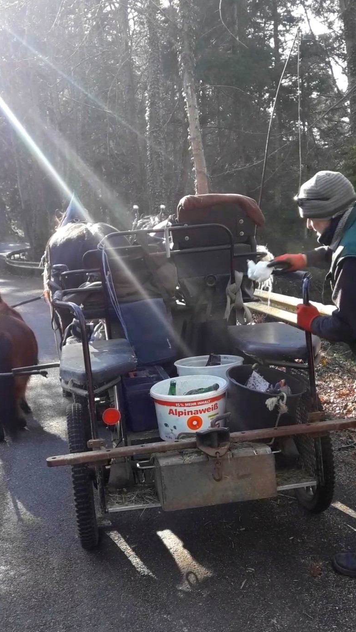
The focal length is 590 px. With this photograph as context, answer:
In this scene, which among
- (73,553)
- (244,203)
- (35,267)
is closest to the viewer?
(73,553)

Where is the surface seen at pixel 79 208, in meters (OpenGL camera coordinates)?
(-1.47, 1.59, -8.85)

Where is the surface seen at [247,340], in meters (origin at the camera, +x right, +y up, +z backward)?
(0.46, -0.17, -3.89)

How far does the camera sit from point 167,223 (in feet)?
15.3

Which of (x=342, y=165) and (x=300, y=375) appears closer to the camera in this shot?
(x=300, y=375)

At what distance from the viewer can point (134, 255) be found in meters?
4.57

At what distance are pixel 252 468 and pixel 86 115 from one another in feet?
76.8

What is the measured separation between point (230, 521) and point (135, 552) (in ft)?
2.40

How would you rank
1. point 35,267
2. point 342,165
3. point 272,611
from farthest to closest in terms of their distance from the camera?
point 35,267, point 342,165, point 272,611

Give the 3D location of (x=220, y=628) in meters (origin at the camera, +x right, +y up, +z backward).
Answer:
(0.22, -1.61, -2.94)

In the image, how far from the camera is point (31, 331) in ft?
22.6

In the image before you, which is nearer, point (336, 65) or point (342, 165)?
point (342, 165)

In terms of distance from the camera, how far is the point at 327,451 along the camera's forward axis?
3.72 metres

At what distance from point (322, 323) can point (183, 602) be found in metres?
1.73

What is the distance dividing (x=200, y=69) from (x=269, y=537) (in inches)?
727

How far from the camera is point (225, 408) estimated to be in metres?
3.67

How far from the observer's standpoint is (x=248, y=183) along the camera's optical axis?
20.0m

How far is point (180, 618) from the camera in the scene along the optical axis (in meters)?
3.05

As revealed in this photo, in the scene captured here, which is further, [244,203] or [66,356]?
[244,203]

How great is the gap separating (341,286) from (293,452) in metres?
1.37

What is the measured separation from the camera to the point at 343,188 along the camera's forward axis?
321 centimetres

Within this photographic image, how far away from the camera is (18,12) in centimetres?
2371

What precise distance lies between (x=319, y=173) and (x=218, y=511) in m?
2.51
